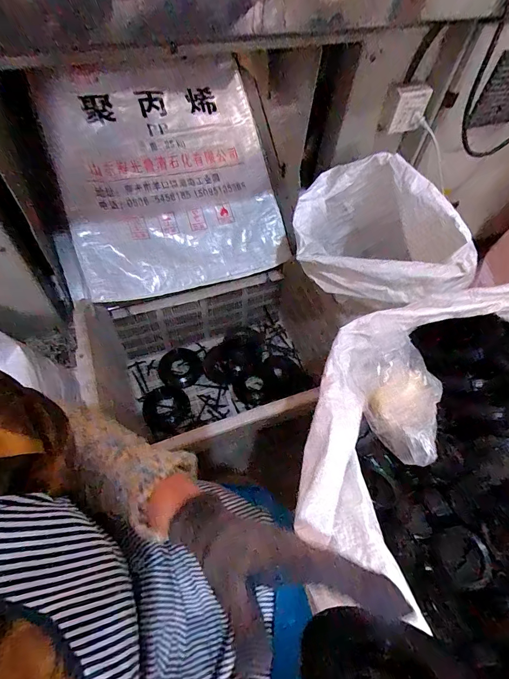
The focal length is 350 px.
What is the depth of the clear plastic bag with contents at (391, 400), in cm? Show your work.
Opposite edges: (380, 348), (422, 467)
Real span ≈ 17.1 cm
Span in pixels = √((422 − 380)² + (467 − 348)²) = 126 px
Depth = focal length × real span / span in pixels = 350 × 17.1 / 126 = 47.5 cm
